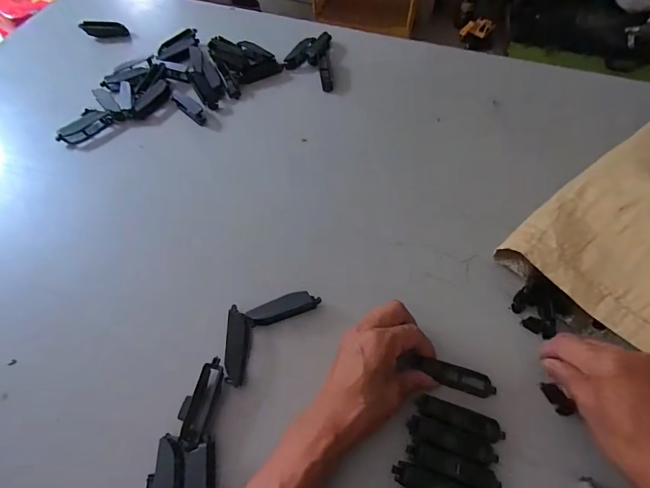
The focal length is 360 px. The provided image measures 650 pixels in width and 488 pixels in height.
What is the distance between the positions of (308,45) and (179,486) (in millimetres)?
587

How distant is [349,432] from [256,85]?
0.484m

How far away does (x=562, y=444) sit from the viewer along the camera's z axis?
0.995 feet

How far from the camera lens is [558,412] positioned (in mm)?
314

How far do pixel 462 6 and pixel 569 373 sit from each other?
169.7 centimetres

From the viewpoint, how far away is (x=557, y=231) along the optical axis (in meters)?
0.350

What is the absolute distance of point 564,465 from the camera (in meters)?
0.297

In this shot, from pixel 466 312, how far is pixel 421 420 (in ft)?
0.400

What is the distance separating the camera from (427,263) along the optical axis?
1.317 feet

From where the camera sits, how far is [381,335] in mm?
289

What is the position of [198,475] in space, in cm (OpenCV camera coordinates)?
(-10.3, 18.8, 29.1)

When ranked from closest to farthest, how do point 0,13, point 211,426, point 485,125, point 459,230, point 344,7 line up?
point 211,426 → point 459,230 → point 485,125 → point 0,13 → point 344,7

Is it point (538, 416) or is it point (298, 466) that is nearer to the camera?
point (298, 466)

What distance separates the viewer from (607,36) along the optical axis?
1.293m

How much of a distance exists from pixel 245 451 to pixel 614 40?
173.8 centimetres

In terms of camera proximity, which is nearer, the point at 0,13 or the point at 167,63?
the point at 167,63

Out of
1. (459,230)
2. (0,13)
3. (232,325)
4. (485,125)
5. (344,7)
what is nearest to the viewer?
(232,325)

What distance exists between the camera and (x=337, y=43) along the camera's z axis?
22.76 inches

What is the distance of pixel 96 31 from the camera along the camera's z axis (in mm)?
615

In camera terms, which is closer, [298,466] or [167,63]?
[298,466]

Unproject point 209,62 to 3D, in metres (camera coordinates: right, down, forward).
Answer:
(-0.177, -0.278, 0.549)

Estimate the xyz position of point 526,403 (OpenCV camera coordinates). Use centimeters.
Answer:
(17.9, 14.2, 31.8)

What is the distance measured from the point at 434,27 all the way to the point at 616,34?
68.0 centimetres
